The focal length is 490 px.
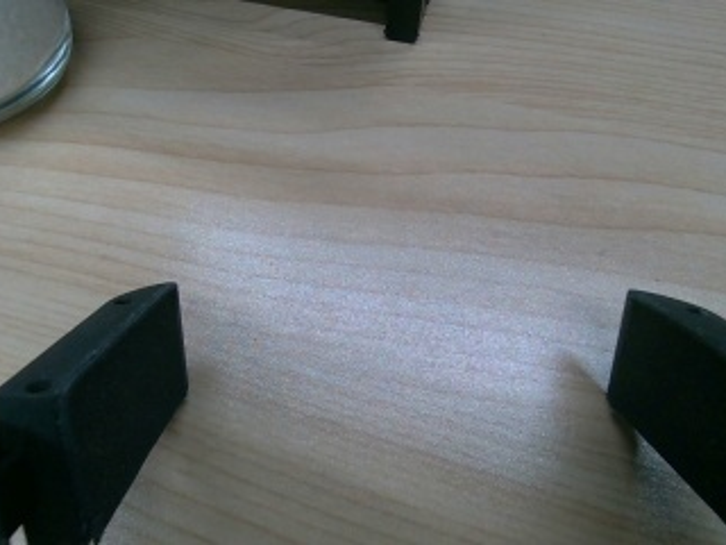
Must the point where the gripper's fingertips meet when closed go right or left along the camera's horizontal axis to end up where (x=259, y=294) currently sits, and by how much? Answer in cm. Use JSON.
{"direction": "left", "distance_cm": 3.0}

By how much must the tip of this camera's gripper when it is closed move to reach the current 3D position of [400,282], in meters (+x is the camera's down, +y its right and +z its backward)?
(-0.004, 0.002, 0.000)

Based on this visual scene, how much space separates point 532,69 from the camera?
0.467 feet

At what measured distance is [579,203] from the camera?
12.1 cm

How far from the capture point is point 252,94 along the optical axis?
141 mm

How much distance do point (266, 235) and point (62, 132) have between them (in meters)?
0.071

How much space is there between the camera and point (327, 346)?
0.349 ft

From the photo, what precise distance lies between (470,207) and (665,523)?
74 mm

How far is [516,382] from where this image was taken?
10.2cm

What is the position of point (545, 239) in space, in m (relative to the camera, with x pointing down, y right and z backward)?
(-0.008, 0.043, -0.117)

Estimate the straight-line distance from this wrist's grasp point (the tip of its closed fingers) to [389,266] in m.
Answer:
0.008

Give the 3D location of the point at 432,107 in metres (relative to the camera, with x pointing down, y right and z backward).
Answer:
(-0.045, 0.019, -0.136)

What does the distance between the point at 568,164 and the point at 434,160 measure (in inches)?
1.33

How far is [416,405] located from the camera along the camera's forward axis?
100 millimetres

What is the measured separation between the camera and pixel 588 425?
97 mm

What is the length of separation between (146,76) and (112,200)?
1.78 inches

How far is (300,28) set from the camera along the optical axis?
15.3 cm

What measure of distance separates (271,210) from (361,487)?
0.222 feet

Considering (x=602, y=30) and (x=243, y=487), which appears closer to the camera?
(x=243, y=487)

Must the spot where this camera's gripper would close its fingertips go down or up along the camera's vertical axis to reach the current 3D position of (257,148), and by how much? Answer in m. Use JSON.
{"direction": "up", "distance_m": 0.040}

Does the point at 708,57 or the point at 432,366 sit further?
the point at 708,57

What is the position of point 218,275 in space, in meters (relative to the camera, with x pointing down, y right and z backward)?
(0.001, -0.034, -0.115)

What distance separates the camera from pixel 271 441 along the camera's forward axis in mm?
98

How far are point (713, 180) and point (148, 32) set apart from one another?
0.546ft
